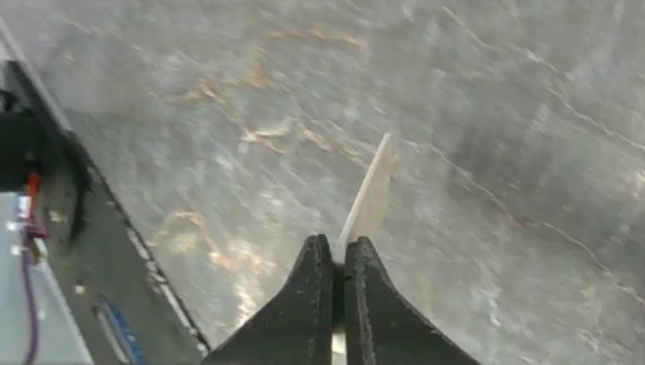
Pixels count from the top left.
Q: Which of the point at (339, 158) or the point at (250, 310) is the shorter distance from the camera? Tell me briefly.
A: The point at (339, 158), I think.
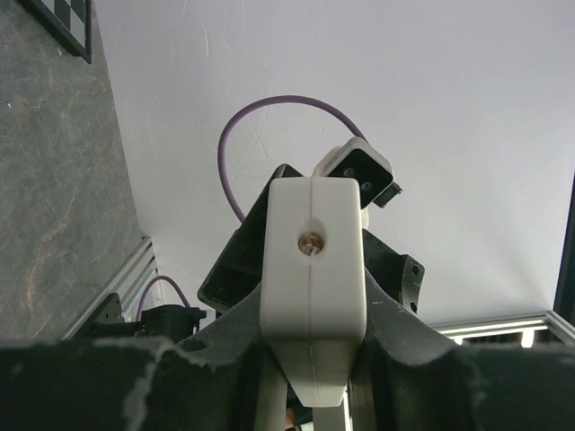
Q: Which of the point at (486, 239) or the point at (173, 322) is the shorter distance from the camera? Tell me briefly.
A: The point at (173, 322), I think.
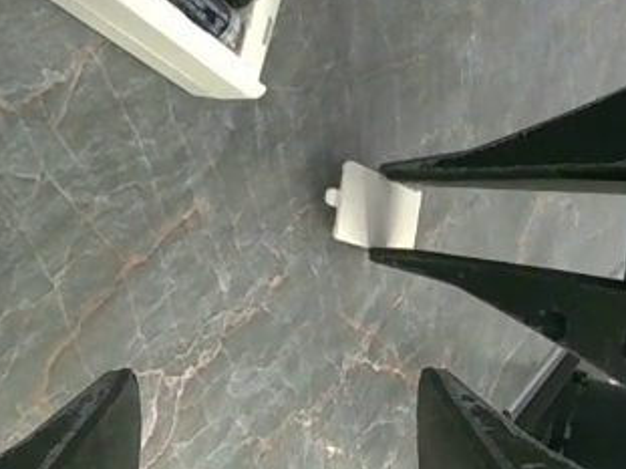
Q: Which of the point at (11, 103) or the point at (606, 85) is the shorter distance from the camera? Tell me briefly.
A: The point at (11, 103), I think.
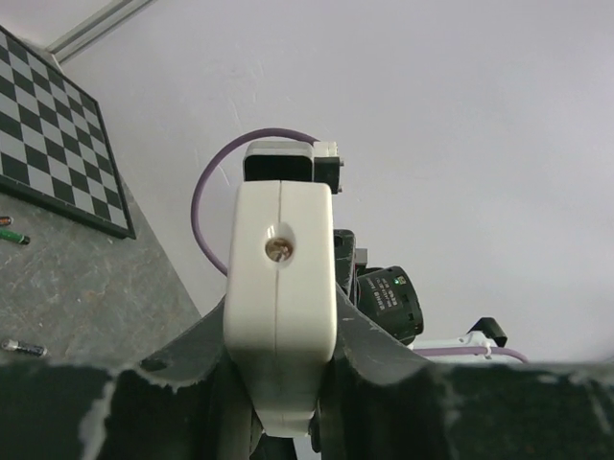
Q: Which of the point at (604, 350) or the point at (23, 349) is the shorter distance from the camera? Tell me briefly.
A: The point at (23, 349), I think.
